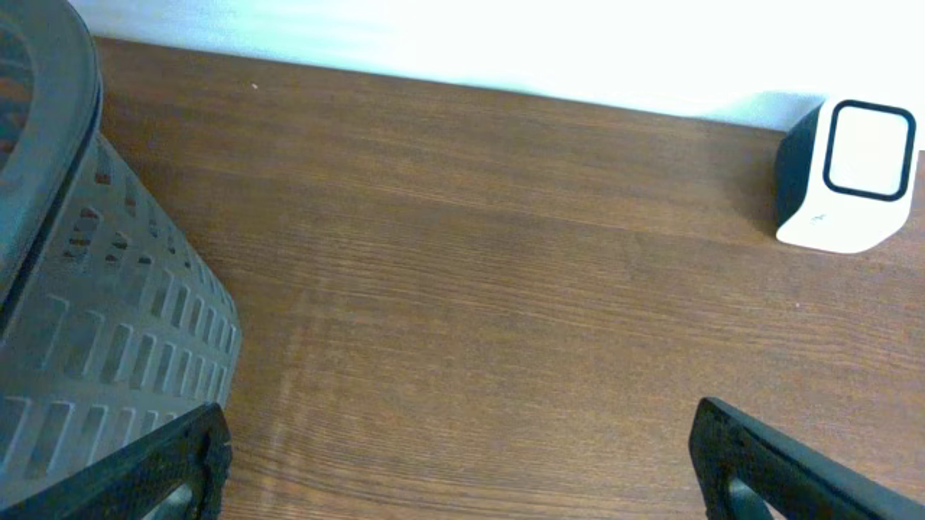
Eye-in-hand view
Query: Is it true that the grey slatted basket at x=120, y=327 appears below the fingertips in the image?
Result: No.
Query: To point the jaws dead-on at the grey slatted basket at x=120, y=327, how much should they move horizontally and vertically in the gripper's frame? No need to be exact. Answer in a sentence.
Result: Move the gripper 16cm left and 5cm down.
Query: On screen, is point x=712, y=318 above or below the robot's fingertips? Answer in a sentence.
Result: Point x=712, y=318 appears above the robot's fingertips in the photo.
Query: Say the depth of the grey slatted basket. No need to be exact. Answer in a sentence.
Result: I'd estimate 22cm.
